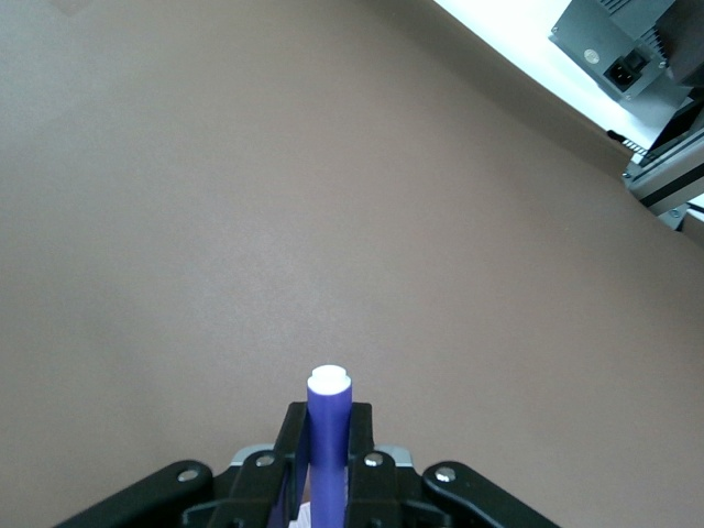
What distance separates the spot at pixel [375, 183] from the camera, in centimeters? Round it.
37 cm.
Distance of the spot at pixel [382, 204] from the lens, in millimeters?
366 mm.
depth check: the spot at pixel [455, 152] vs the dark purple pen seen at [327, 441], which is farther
The spot at pixel [455, 152].
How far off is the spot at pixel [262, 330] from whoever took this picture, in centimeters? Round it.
32 cm.
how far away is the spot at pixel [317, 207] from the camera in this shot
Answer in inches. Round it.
14 in.
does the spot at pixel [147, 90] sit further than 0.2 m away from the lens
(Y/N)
Y.
